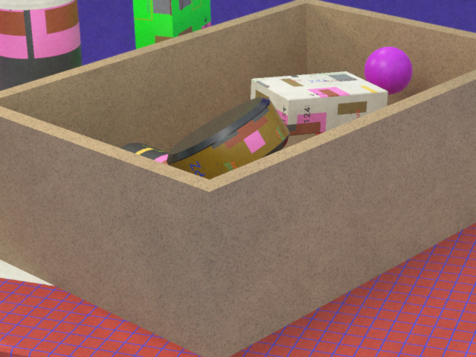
1. Can you estimate how far the ball near (389, 69) is from the surface at (259, 0) in m? Leave out the unit.
3.174
2. The ball near (389, 69) further away than the can near (231, 140)? Answer yes or no.
yes
3. Looking at this photo, what's the depth of the surface at (259, 0) in m? Leave out the unit.
4.210
4. Tell me how far into the scene the box near (319, 100) sits, measured from the camera. Answer in m. Leave out the unit.
0.980
5. Straight-line distance, the can near (231, 140) to the surface at (439, 198) in m? Leave out the unit.
0.191
